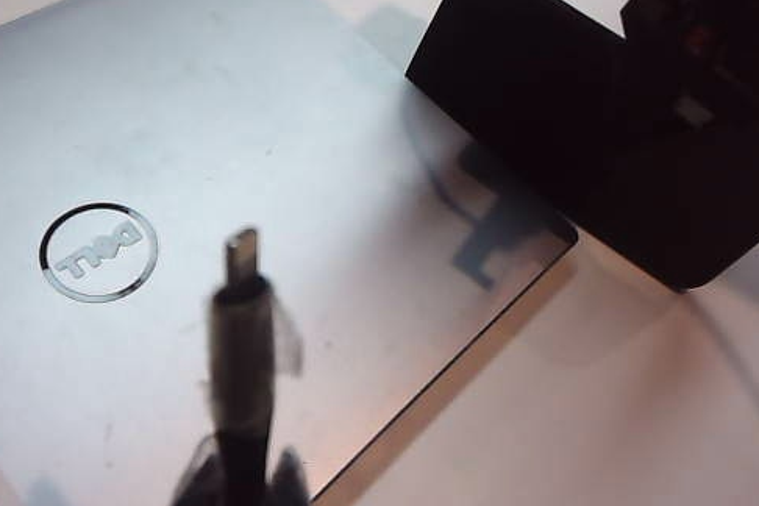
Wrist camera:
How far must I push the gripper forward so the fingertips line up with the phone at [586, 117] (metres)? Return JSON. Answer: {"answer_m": 0.208}
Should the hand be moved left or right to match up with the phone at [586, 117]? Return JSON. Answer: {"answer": "right"}
